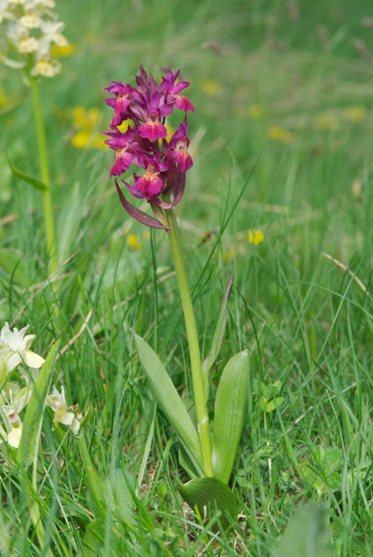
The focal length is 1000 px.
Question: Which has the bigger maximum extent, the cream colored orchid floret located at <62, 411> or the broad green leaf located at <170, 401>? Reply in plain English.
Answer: my pick is the broad green leaf

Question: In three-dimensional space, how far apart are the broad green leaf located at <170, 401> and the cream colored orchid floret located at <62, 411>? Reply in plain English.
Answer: Just about 4.5 centimetres.

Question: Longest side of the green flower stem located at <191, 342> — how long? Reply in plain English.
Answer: Probably 10.6 centimetres.

